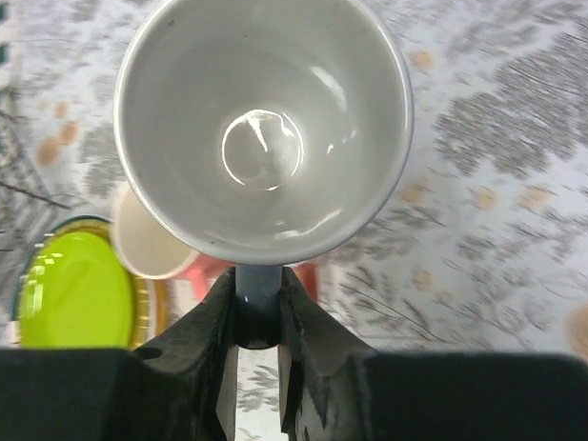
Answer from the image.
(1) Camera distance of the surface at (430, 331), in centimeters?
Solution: 29.0
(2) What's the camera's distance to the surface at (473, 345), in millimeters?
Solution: 278
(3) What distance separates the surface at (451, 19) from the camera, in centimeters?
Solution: 31.9
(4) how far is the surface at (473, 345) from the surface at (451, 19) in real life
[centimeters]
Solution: 23.7
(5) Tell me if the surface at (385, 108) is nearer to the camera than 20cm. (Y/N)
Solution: Y.
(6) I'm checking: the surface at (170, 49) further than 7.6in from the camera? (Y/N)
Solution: N.
